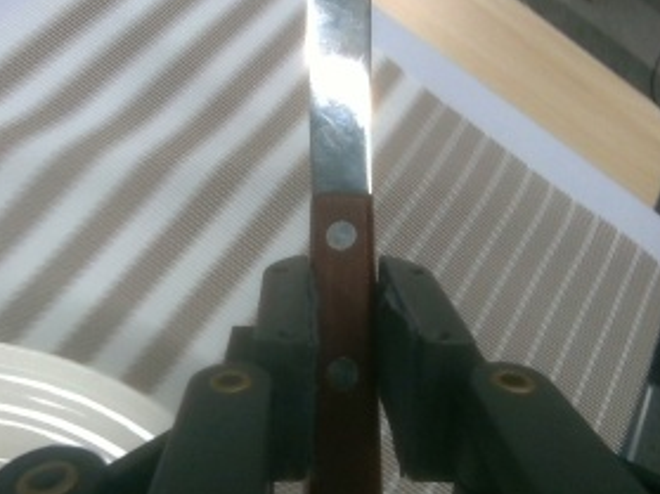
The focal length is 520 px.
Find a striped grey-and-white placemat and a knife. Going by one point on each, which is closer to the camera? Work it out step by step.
Striped grey-and-white placemat: at (53, 209), depth ≈ 18.2 cm
Knife: at (344, 483), depth ≈ 8.5 cm
Depths: 8.5 < 18.2
Answer: knife
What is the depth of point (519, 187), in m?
0.236
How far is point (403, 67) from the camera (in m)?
0.242
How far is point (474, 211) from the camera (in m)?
0.226
